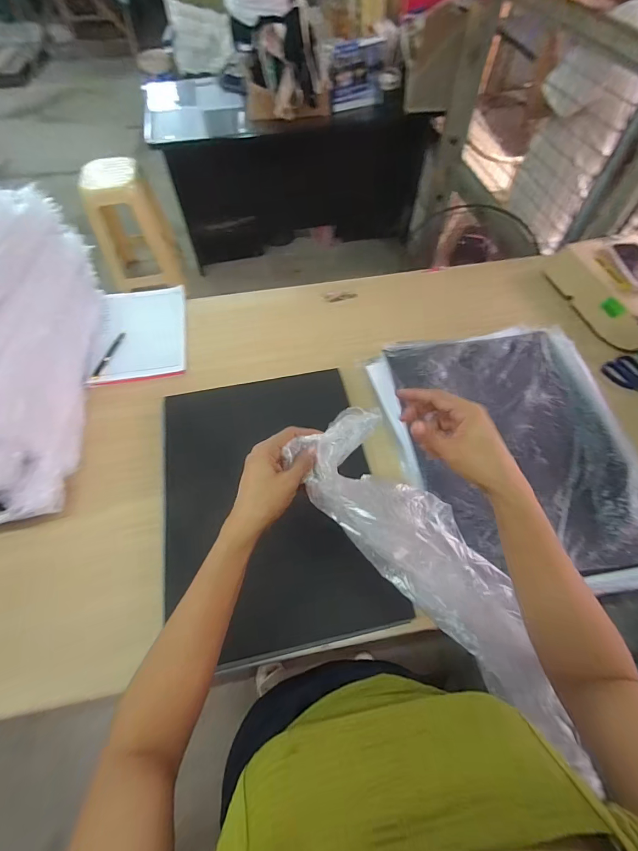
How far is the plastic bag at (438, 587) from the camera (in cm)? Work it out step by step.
Edge pixels: (314, 434), (604, 795)
True span parallel to the image plane ≈ 48.5 cm
Apparent span = √((604 - 314)² + (795 - 434)²) = 463 px
Focal length ≈ 370 px
Depth = focal length × true span / apparent span = 370 × 48.5 / 463 = 38.8 cm
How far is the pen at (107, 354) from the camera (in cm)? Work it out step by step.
Edge pixels: (123, 332), (93, 378)
True span parallel to the image plane ≈ 12.6 cm
Apparent span = √((123 - 93)² + (378 - 332)²) = 55 px
Depth = focal length × true span / apparent span = 370 × 12.6 / 55 = 84.8 cm
